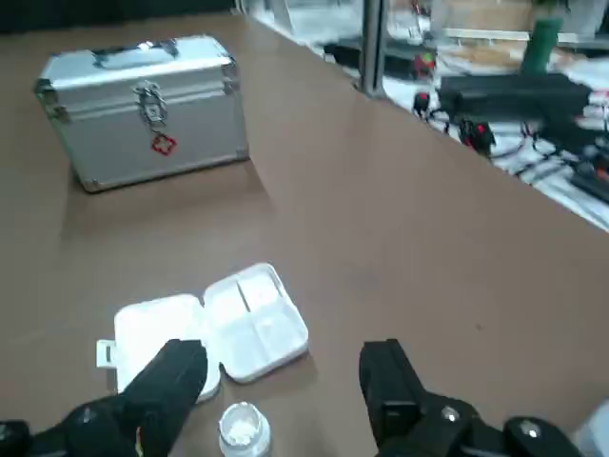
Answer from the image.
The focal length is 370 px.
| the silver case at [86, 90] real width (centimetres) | 24 |
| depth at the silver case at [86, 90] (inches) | 18 |
